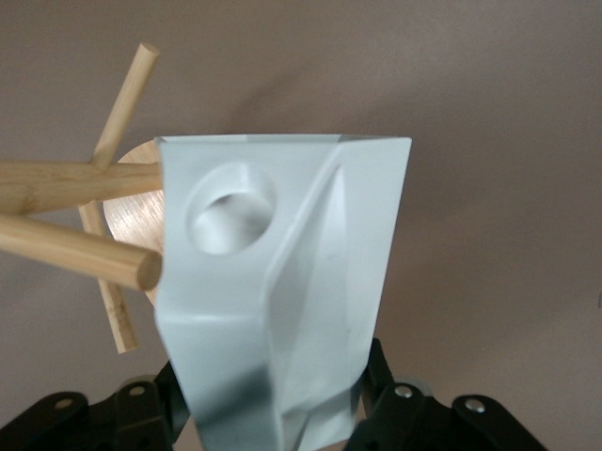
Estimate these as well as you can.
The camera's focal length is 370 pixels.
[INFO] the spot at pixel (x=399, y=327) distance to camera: 396 mm
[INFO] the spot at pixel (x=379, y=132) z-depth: 361 mm
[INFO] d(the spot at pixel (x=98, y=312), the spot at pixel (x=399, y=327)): 314 mm
